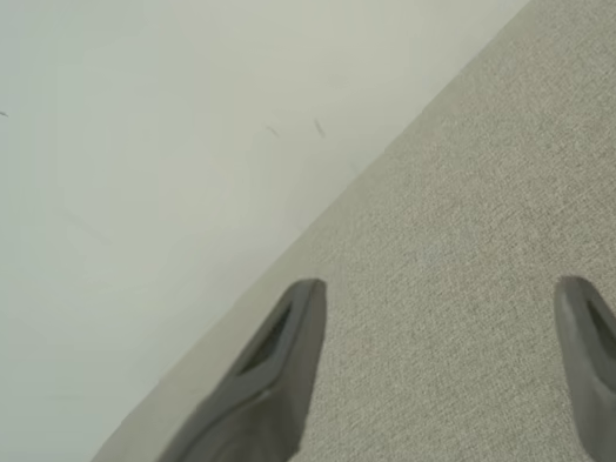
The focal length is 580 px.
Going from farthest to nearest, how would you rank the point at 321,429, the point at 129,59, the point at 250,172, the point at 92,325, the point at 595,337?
the point at 92,325 > the point at 250,172 > the point at 129,59 > the point at 321,429 > the point at 595,337

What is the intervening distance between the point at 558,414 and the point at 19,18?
579 mm

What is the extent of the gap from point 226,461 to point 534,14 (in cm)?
34.0

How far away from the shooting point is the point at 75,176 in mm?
678

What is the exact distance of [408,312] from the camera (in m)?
0.26

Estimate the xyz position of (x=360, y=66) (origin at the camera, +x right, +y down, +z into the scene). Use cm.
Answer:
(5.0, -16.0, 56.6)

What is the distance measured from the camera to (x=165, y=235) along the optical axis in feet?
2.35

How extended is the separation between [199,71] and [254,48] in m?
0.06

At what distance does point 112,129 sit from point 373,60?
270 millimetres

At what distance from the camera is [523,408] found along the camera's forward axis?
18.0 centimetres

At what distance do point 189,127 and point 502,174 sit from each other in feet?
1.41

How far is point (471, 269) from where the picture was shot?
0.24 metres

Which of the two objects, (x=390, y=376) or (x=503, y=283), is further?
(x=390, y=376)

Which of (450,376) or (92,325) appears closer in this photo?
(450,376)

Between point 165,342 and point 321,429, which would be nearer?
point 321,429

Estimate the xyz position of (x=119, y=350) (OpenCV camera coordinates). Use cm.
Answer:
(-24.4, 16.0, 84.9)

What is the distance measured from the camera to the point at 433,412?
216mm

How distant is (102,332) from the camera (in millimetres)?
827

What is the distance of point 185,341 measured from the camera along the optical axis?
0.83m

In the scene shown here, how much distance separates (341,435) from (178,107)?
436 millimetres

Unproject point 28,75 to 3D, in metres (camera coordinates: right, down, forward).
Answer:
(-0.254, -0.145, 0.612)

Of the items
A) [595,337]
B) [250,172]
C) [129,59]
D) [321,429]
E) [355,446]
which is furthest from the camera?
[250,172]

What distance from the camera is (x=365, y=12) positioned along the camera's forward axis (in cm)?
53.4
